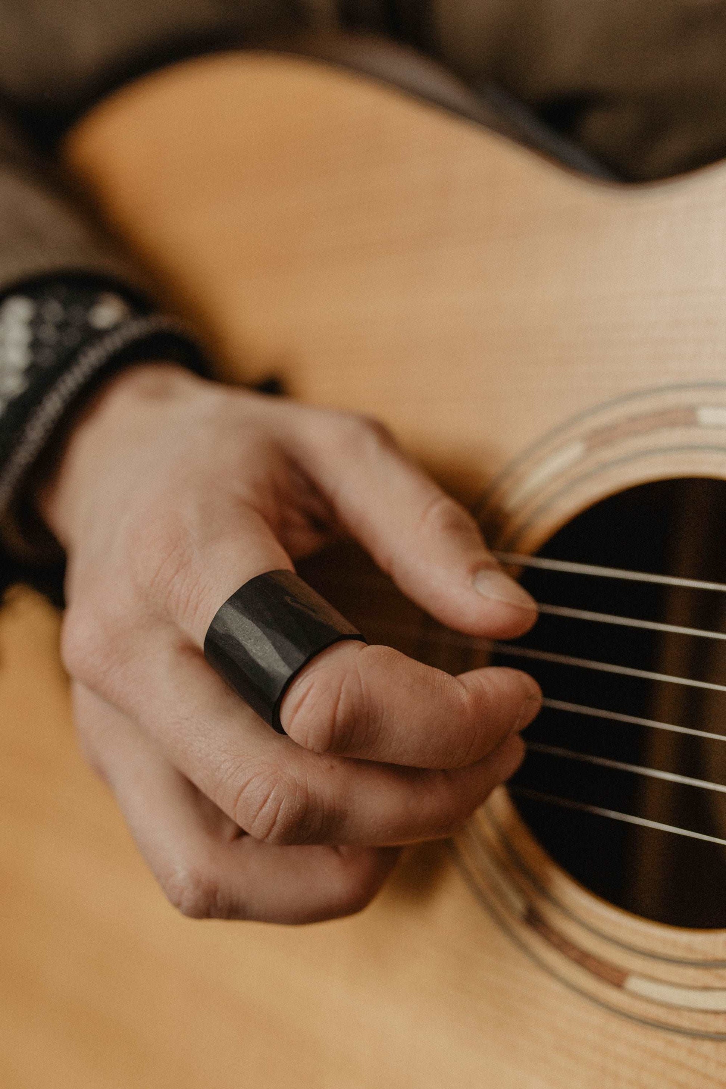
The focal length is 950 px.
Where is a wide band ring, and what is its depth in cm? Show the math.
Position in the image: (272, 638)
Edges: (231, 686), (311, 588)
Apparent size = sqrt((311 - 231)^2 + (686 - 588)^2) = 127 px
True size: about 2.3 cm
Depth = focal length * true size / apparent size = 950 * 2.3 / 127 = 17.2 cm
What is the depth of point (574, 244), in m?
0.240
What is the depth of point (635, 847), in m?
0.254
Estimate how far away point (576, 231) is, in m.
0.240
